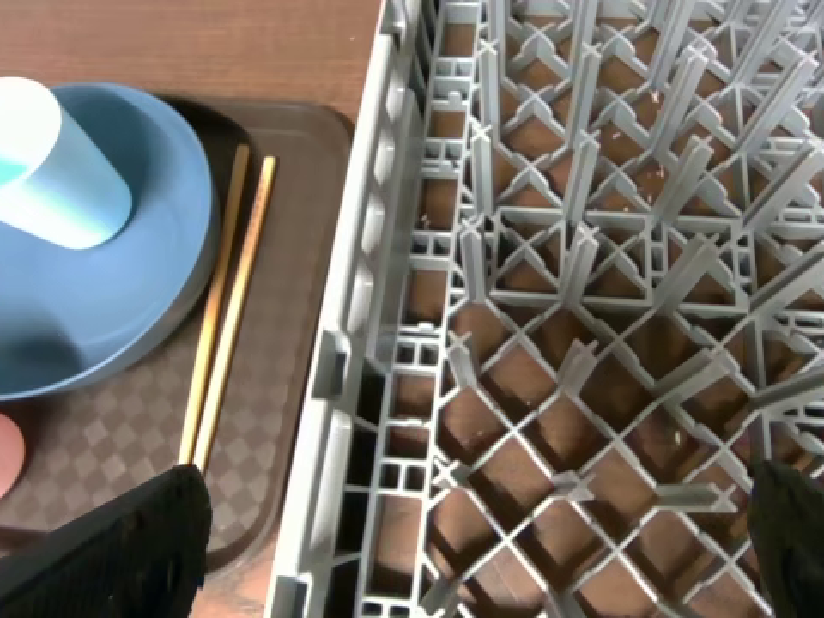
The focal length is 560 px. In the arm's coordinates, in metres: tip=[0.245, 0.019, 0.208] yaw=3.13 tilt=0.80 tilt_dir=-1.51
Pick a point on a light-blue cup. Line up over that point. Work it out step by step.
Light-blue cup: at (78, 205)
Spot straight below the gripper: (495, 519)
Gap right in the image ≈ -0.236 m
Gap up in the image ≈ 0.166 m
Image right, in the arm's axes = (cos(yaw), sin(yaw)) = (cos(3.13), sin(3.13)) = (-1.000, 0.012)
Image up, in the arm's axes = (-sin(yaw), cos(yaw)) = (-0.012, -1.000)
Move = gap right * image right + gap up * image up = -0.236 * (-1.000, 0.012) + 0.166 * (-0.012, -1.000) = (0.234, -0.169) m
Target = tip + move = (0.245, 0.019) + (0.234, -0.169) = (0.479, -0.150) m
Length of the move = sqrt(0.234^2 + (-0.169)^2) = 0.289 m
Lined up before the move (within 0.02 m)? 0.289 >= 0.02, so no
